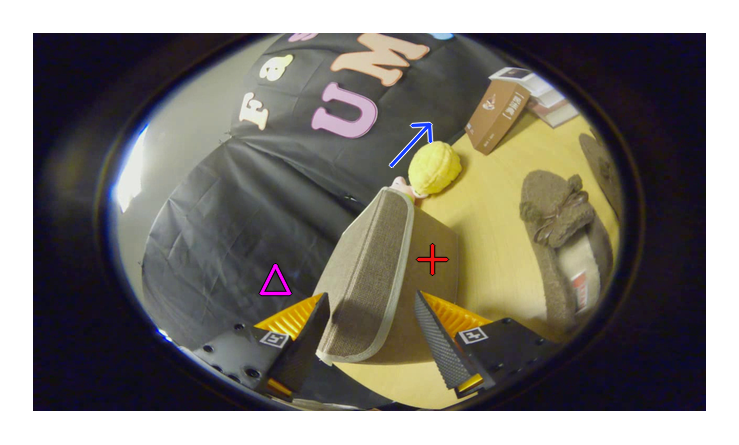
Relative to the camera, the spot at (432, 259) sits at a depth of 23 cm.
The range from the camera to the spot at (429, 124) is 55 cm.
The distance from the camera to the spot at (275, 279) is 69 cm.
